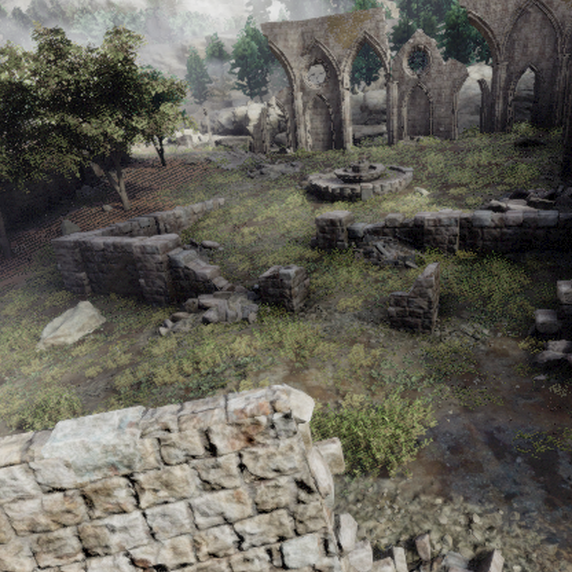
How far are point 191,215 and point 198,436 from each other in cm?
2293

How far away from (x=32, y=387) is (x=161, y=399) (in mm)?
6007

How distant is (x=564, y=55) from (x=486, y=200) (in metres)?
16.9

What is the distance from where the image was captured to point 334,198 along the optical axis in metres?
25.1

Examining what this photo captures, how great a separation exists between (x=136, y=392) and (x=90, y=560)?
7242mm

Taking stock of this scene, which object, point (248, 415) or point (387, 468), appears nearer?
point (248, 415)

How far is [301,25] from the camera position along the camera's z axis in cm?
3584

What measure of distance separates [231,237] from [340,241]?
6607 mm

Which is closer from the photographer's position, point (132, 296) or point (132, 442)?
point (132, 442)

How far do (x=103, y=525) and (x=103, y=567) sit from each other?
0.51m

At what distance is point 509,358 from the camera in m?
11.5

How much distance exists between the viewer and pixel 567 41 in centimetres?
2930

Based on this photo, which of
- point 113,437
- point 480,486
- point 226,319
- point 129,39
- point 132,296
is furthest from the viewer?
point 129,39

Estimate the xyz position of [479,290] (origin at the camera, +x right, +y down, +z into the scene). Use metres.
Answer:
(6.57, 0.18, 14.35)

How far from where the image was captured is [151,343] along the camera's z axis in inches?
594

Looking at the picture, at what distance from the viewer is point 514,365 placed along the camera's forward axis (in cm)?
1110

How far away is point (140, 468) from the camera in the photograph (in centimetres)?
394

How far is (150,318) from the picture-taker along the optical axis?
17.2m

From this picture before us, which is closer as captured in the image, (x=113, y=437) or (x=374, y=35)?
(x=113, y=437)

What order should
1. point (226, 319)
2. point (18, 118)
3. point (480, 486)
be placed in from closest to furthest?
point (480, 486) < point (226, 319) < point (18, 118)

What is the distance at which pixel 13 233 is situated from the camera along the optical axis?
95.2 feet

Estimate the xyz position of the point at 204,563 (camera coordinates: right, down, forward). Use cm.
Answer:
(-82, 281, 440)

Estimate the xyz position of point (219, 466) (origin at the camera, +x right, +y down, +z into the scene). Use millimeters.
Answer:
(-604, 1684, 4065)
